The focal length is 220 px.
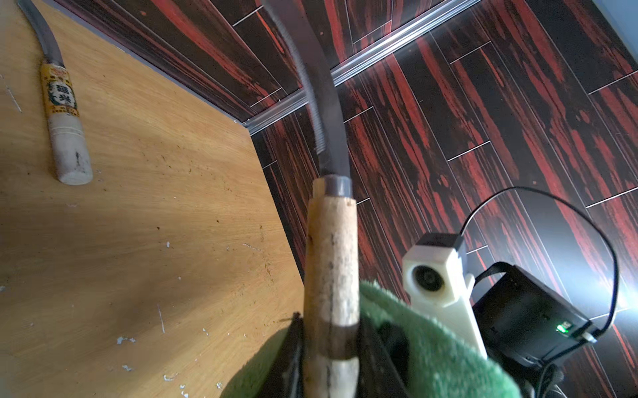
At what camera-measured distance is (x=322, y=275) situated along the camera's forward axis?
7.5 cm

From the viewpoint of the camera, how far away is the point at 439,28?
0.615 m

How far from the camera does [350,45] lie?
23.85 inches

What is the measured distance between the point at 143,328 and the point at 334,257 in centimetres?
27.7

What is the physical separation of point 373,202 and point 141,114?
1.725ft

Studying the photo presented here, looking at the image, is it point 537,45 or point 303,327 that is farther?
point 537,45

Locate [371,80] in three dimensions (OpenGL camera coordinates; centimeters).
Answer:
(12.9, 33.2, -65.2)

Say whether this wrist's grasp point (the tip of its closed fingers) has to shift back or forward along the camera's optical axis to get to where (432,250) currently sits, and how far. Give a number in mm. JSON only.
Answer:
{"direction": "forward", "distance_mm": 54}

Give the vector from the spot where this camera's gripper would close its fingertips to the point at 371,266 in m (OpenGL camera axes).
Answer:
(0.124, -0.120, -0.533)

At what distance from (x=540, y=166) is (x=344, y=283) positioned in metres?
0.706

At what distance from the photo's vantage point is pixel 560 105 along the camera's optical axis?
21.34 inches

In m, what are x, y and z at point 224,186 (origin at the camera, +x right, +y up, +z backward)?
(-0.213, 0.029, -0.465)

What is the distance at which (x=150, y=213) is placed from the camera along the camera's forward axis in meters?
0.295

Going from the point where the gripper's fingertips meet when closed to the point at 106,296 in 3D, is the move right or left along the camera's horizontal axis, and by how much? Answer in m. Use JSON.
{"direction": "left", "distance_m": 0.217}

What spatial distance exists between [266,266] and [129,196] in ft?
0.917

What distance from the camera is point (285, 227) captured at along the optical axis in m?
0.686

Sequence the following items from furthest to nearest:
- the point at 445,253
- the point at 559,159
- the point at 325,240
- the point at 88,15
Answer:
the point at 559,159, the point at 88,15, the point at 445,253, the point at 325,240

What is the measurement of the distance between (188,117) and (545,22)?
0.873m

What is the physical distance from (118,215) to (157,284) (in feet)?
0.284

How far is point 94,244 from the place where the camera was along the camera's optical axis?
8.94 inches

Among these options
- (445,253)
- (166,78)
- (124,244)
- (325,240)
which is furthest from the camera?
(166,78)

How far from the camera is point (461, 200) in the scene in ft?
1.912

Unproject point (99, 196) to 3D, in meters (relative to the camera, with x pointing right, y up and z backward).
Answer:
(-0.252, 0.006, -0.248)

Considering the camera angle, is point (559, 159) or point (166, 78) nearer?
point (166, 78)

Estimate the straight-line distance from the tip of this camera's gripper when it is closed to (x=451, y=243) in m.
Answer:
0.103

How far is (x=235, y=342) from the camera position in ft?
1.108

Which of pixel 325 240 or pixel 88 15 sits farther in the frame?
pixel 88 15
